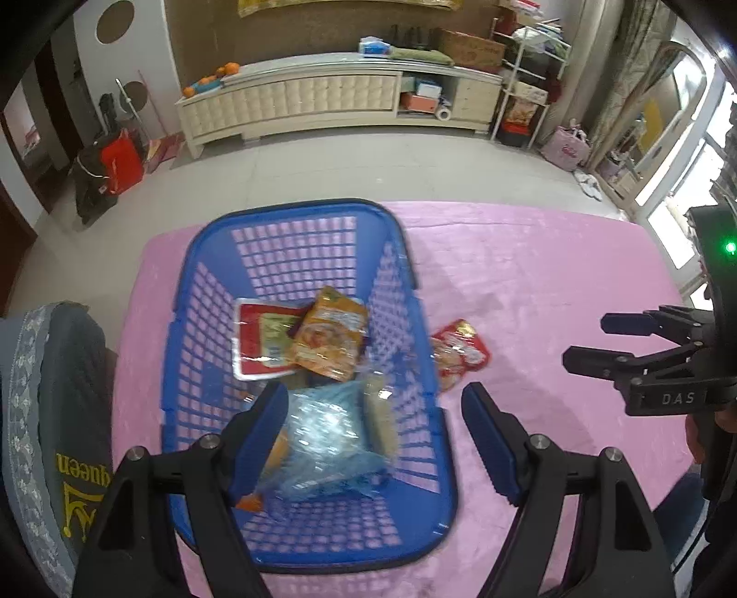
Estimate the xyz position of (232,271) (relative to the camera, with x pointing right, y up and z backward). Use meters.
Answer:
(-0.133, 0.035, -0.243)

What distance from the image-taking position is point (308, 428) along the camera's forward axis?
189 mm

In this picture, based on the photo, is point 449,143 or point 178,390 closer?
point 178,390

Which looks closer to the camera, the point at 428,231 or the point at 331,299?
the point at 331,299

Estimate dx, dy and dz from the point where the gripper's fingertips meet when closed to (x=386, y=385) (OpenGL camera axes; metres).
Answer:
(0.012, -0.031, -0.105)

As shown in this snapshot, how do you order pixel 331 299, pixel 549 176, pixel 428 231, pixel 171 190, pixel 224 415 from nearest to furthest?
pixel 224 415, pixel 331 299, pixel 428 231, pixel 171 190, pixel 549 176

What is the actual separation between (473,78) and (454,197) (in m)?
0.745

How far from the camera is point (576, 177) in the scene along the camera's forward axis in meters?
1.299

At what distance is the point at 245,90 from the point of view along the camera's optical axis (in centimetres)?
91.7

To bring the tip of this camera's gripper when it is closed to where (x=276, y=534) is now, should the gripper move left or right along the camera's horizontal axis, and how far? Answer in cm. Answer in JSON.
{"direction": "left", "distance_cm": 6.5}

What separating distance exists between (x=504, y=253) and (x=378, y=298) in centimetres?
22.4

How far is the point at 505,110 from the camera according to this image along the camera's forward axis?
1.180m

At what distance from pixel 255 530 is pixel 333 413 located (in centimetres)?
11.2

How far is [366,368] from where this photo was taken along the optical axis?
271 mm

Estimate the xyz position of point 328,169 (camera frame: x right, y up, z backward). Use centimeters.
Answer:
(-19.2, 60.5, -110.7)

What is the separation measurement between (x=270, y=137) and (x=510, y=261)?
141.2cm

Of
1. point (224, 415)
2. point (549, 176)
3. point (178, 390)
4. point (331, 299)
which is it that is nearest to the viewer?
point (178, 390)

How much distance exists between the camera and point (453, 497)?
0.411ft

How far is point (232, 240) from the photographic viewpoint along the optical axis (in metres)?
0.224

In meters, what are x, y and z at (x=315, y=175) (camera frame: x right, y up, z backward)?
(-0.242, 0.566, -1.083)

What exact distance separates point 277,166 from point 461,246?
42.50 inches

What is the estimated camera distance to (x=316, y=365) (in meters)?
0.251

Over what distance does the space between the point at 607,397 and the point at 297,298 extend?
42.3 centimetres

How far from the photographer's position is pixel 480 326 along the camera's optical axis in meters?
0.312

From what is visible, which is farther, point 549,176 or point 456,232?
point 549,176

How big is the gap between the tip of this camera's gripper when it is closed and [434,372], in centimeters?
4.8

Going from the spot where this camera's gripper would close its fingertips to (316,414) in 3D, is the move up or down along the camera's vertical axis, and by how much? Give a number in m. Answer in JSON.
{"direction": "down", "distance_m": 0.044}
